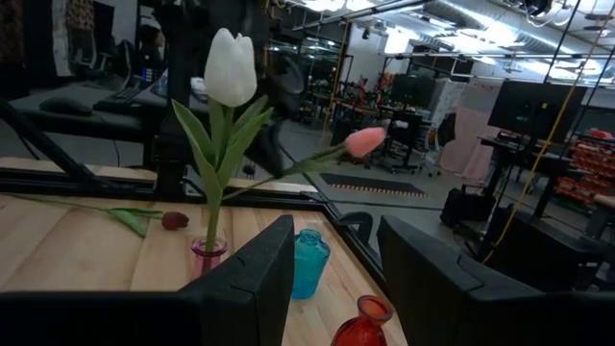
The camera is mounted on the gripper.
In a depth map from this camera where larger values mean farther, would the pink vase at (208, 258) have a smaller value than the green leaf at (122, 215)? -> yes
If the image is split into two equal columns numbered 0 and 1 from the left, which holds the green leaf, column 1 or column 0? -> column 0
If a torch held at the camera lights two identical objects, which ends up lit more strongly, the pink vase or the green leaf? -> the pink vase
